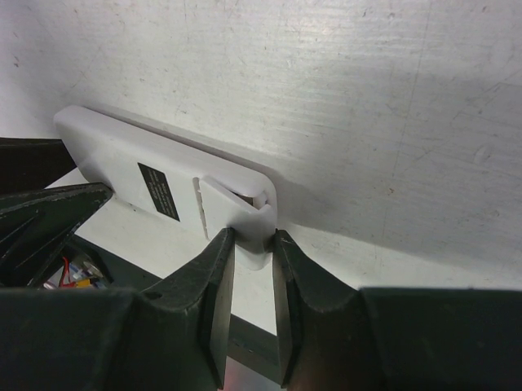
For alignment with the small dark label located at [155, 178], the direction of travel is left.
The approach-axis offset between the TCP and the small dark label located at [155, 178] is 24 mm.
